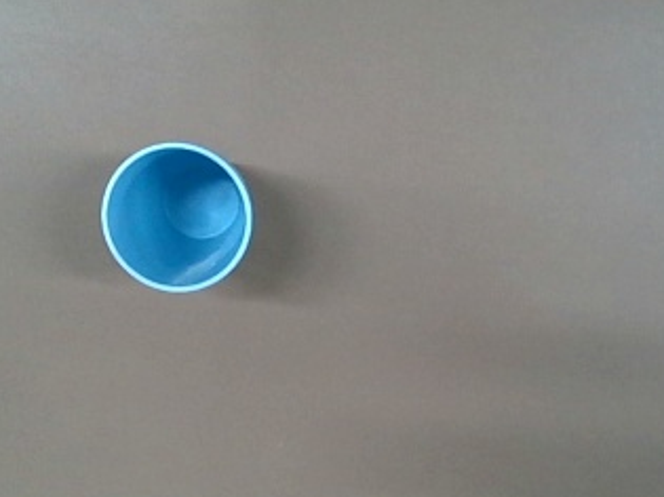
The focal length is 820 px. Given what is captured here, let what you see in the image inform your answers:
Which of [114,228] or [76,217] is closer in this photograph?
[114,228]

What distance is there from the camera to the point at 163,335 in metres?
0.534

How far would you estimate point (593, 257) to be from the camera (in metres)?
0.533

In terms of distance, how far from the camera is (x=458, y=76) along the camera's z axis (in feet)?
1.690

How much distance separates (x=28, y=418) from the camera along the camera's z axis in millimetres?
538

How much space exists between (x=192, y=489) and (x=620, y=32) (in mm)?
405

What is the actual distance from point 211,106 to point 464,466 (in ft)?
0.953

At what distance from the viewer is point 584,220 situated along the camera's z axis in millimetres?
529

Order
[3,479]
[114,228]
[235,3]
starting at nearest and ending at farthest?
[114,228]
[235,3]
[3,479]

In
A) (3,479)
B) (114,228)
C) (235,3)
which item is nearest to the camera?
(114,228)

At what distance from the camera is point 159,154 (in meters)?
0.452

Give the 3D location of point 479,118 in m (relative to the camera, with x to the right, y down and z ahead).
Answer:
(0.092, -0.081, 0.519)

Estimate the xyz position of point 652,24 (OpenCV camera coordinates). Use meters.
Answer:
(0.197, -0.139, 0.514)

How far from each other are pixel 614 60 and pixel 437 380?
231 millimetres

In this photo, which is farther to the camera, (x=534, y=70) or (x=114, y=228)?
(x=534, y=70)

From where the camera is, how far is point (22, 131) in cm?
51.3

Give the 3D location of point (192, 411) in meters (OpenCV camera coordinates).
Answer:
(-0.093, 0.109, 0.541)

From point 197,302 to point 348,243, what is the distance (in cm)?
10.6

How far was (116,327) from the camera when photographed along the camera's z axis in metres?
0.532

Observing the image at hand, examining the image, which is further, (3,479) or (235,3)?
(3,479)

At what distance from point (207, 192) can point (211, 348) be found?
0.103 m

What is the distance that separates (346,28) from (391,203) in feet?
0.369

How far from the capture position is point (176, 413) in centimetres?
54.1
